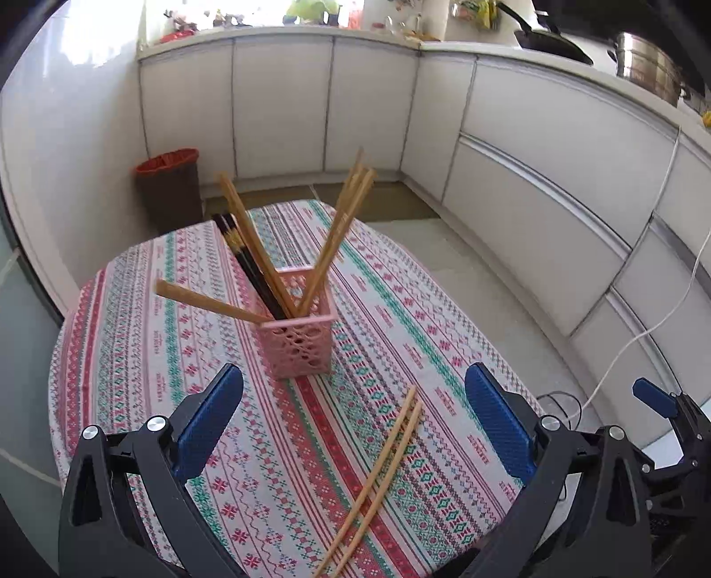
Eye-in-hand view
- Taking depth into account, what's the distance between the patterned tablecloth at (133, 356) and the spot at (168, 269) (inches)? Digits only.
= 7.0
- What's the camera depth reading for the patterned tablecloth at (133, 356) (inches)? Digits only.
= 10.7
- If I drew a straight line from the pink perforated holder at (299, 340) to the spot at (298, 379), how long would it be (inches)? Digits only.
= 2.9
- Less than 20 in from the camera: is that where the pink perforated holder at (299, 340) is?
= Yes
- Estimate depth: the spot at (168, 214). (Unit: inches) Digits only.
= 31.5
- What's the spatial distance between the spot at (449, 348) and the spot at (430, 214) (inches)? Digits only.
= 37.1
